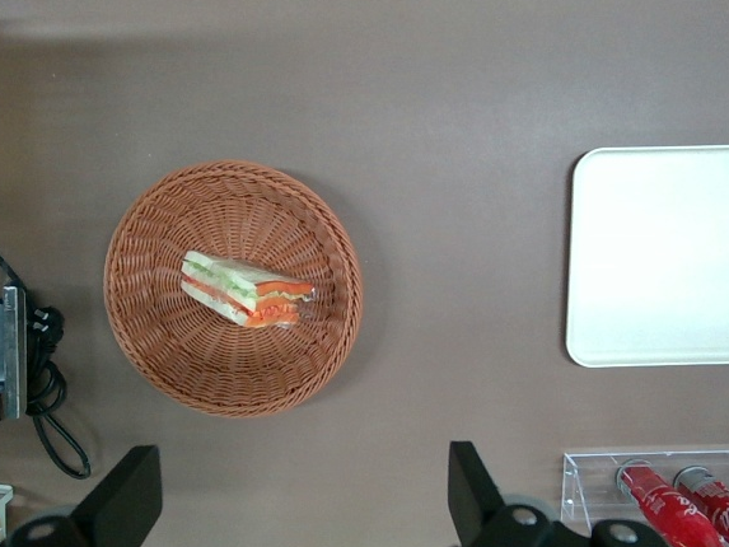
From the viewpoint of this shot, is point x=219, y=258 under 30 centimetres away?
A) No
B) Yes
A) No

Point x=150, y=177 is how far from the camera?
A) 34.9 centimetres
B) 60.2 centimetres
B) 60.2 centimetres

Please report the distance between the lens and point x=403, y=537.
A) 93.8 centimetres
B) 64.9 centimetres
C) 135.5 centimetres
B) 64.9 centimetres

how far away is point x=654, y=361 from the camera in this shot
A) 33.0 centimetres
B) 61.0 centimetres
B) 61.0 centimetres

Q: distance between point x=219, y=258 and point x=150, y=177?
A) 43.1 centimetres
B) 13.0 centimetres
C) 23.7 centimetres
B) 13.0 centimetres

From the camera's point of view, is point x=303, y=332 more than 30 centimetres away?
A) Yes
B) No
A) Yes

